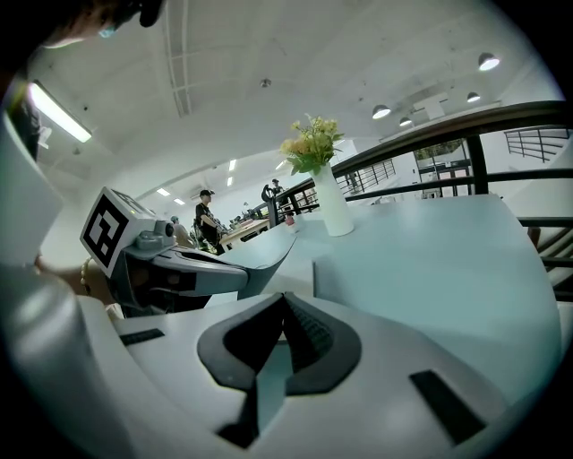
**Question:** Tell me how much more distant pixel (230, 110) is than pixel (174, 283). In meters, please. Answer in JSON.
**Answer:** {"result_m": 2.16}

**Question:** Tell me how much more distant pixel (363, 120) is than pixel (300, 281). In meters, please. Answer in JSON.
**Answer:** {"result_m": 3.37}

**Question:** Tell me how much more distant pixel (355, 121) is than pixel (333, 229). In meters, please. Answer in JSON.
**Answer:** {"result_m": 3.14}

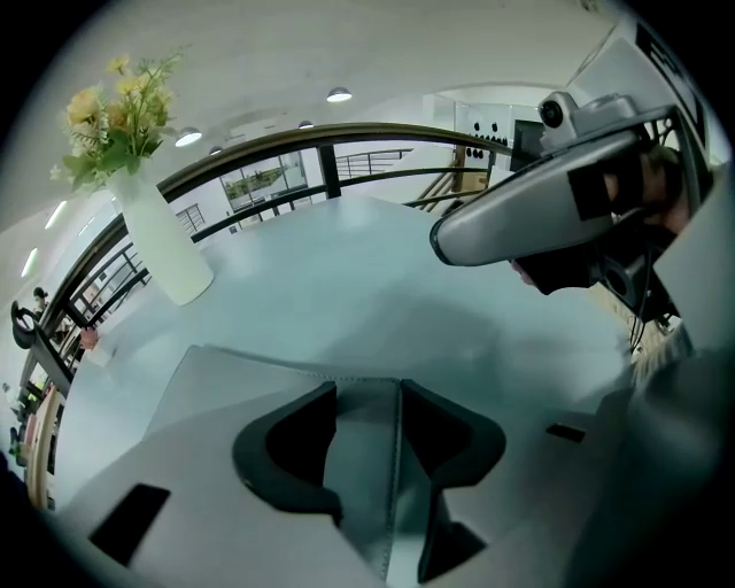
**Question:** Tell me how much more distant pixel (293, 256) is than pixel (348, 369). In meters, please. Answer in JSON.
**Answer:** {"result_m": 0.15}

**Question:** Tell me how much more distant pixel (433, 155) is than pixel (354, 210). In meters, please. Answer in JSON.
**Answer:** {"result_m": 1.82}

